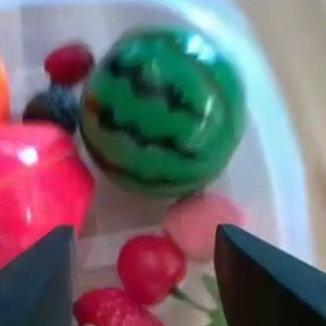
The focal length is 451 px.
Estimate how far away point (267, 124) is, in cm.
20.9
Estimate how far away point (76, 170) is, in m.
0.156
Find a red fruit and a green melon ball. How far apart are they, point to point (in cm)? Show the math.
Red fruit: pixel (3, 194), depth: about 13.8 cm
Green melon ball: pixel (162, 111), depth: about 13.9 cm
Gap across the image: about 5.5 cm
Depth gap = 13.9 - 13.8 = 0.1 cm
Straight-line distance = sqrt(gap across the image^2 + depth gap^2) = sqrt(5.5^2 + 0.1^2) = 5.5 cm
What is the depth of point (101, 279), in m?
0.180
